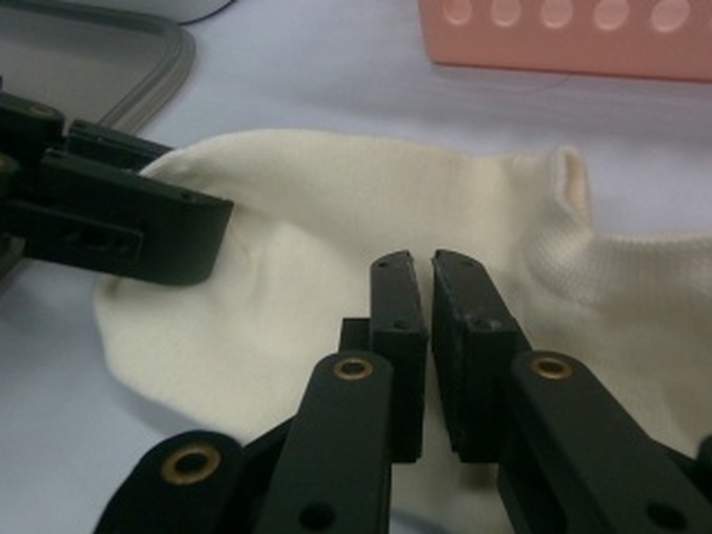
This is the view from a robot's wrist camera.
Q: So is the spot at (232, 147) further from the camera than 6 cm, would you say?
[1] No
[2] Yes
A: [2] Yes
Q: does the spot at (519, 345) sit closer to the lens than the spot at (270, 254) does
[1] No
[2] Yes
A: [2] Yes
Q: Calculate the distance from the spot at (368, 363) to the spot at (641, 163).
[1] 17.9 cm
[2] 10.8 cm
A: [2] 10.8 cm
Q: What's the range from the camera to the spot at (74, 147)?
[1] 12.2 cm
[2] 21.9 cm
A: [1] 12.2 cm
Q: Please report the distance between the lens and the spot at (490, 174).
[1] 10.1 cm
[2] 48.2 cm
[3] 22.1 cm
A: [1] 10.1 cm
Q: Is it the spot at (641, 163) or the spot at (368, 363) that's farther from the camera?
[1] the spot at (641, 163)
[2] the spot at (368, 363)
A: [1] the spot at (641, 163)
